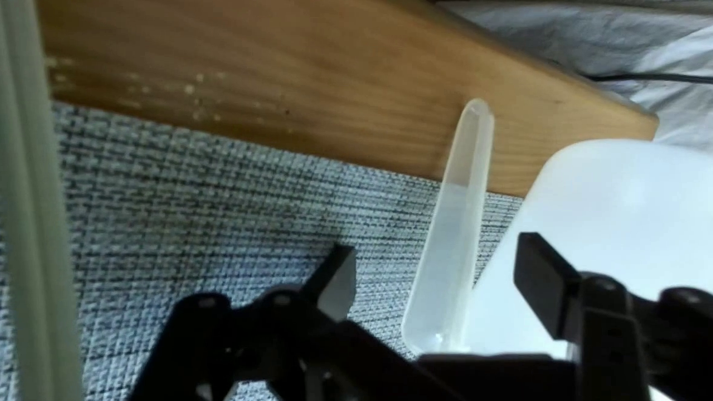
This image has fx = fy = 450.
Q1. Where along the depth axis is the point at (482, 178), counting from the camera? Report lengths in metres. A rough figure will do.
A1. 0.19 m.

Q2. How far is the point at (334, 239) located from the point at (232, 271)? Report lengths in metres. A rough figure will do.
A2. 0.04 m.

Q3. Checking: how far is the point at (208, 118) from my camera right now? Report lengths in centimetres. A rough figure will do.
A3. 11 cm.

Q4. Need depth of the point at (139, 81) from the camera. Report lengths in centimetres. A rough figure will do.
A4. 9 cm.

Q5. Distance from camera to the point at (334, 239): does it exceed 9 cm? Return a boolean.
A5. True

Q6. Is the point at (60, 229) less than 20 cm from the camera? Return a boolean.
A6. True

